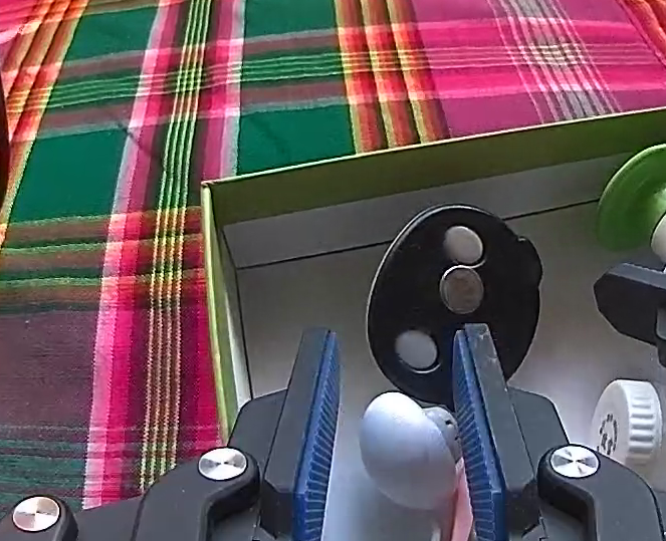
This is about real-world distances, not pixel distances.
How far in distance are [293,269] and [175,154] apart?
61 millimetres

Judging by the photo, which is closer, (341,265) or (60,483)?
(60,483)

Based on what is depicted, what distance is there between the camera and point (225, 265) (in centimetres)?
14.4

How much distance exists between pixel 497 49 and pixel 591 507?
18.2cm

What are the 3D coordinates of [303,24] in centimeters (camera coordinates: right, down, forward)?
(-1.2, -9.3, 22.4)

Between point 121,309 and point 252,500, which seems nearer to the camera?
point 252,500

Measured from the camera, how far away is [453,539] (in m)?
0.11

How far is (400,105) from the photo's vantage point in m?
0.20

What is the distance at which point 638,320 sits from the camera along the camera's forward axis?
12.8 cm

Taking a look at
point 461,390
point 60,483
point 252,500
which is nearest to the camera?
point 252,500

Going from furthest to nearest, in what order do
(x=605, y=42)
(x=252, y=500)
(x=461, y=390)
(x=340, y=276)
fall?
(x=605, y=42)
(x=340, y=276)
(x=461, y=390)
(x=252, y=500)

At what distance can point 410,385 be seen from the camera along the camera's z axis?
0.13 metres

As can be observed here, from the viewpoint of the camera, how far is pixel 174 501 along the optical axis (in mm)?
77

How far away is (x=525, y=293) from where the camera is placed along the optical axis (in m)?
0.14

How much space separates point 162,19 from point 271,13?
0.05 m

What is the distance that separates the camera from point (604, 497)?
0.07 m

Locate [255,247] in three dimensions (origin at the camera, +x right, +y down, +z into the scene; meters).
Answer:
(-0.020, -0.006, 0.156)

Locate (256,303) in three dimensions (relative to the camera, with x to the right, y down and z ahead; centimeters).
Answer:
(-1.9, 0.9, 15.7)

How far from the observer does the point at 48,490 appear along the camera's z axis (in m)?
0.14

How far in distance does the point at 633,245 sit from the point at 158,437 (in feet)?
0.42

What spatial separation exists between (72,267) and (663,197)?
161 mm

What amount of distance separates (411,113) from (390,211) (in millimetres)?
53
